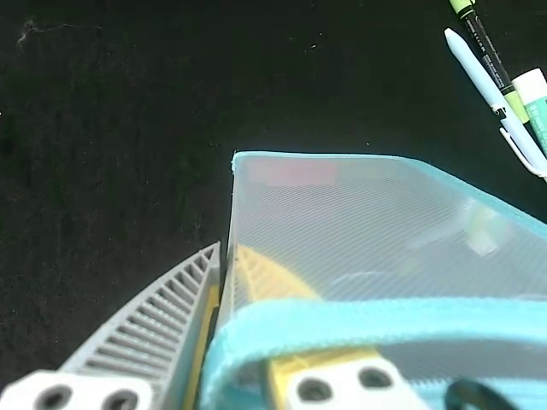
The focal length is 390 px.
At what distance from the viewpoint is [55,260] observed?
1.074ft

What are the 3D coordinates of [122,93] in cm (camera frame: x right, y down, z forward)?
(-12.7, -9.6, 35.2)

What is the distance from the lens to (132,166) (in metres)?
0.34

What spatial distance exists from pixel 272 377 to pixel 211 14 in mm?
352

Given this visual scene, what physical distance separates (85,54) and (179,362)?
34.9 cm

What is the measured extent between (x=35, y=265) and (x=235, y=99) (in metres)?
0.22

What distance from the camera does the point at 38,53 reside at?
13.77 inches

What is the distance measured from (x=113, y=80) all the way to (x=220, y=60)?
98mm

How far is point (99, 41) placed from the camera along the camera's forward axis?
35.5cm

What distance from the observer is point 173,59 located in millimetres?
355

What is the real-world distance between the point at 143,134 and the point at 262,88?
0.12m

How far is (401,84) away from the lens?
13.55 inches

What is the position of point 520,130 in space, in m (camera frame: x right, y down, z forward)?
(0.215, -0.059, 0.328)

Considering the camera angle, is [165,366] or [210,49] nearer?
[165,366]

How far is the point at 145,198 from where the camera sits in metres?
0.34

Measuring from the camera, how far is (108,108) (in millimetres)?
349

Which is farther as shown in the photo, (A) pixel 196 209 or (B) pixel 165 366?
(A) pixel 196 209

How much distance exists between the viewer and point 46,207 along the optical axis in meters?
0.33

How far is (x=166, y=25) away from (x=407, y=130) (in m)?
0.24

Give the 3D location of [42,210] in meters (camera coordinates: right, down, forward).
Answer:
(-0.189, 0.009, 0.333)
